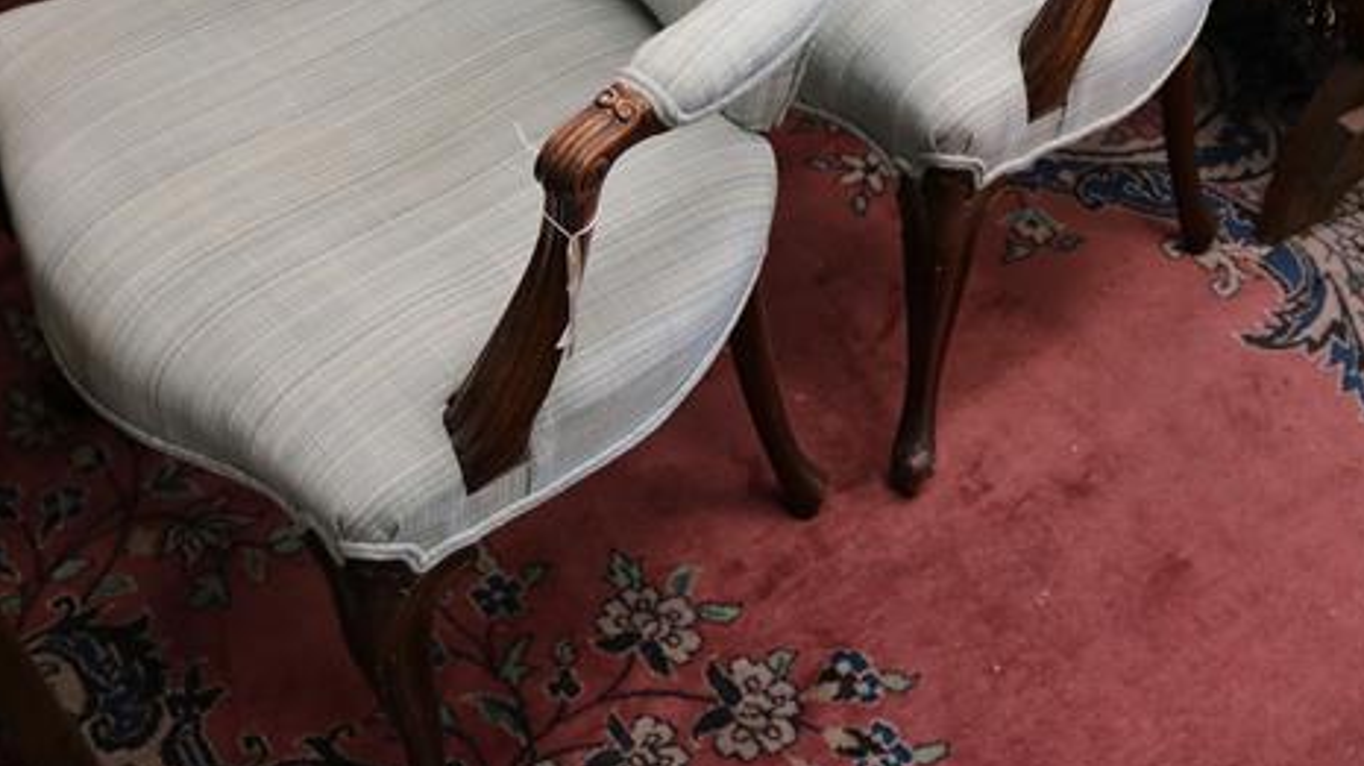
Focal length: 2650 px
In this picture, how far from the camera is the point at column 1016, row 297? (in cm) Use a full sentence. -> The distance from the camera to the point at column 1016, row 297 is 263.8 cm.
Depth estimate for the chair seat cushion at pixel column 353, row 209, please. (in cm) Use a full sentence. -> In camera coordinates, the chair seat cushion at pixel column 353, row 209 has a depth of 198.4 cm.
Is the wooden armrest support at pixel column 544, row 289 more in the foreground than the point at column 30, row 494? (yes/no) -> Yes
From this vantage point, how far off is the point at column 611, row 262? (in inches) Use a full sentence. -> Relative to the camera, the point at column 611, row 262 sits at a depth of 78.1 in.
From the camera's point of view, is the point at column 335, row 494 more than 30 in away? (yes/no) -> Yes
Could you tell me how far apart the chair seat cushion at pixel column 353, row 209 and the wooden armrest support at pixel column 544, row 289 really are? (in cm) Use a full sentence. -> The chair seat cushion at pixel column 353, row 209 and the wooden armrest support at pixel column 544, row 289 sit about 23.7 cm from each other.
